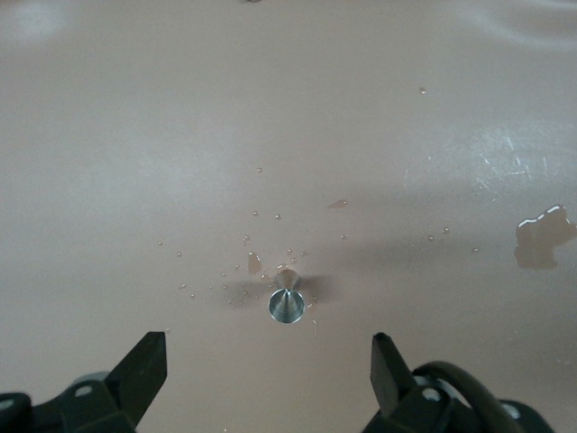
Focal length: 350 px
Which one is more in the foreground, the shiny steel jigger near column 287, row 302 or the spot at pixel column 244, row 142? Reply in plain English.
In the depth comparison of the shiny steel jigger near column 287, row 302 and the spot at pixel column 244, row 142, the closer one is the shiny steel jigger near column 287, row 302.

Of the two, the spot at pixel column 444, row 385 and the spot at pixel column 430, row 36, which one is farther back? Reply in plain English.
Between the spot at pixel column 444, row 385 and the spot at pixel column 430, row 36, the greater distance from the camera belongs to the spot at pixel column 430, row 36.

Under 0.3 meters from the camera, the spot at pixel column 122, row 153?
No

What's the camera depth reading for the spot at pixel column 489, row 86? Reply in plain English.
Seen from the camera, the spot at pixel column 489, row 86 lies at a depth of 0.543 meters.

Give me the depth of the spot at pixel column 247, row 141. Reply in plain English.
The estimated depth of the spot at pixel column 247, row 141 from the camera is 0.548 meters.

From this vantage point, how far off is the spot at pixel column 21, row 101? Reply in plain English.
The distance from the camera to the spot at pixel column 21, row 101 is 0.539 meters.

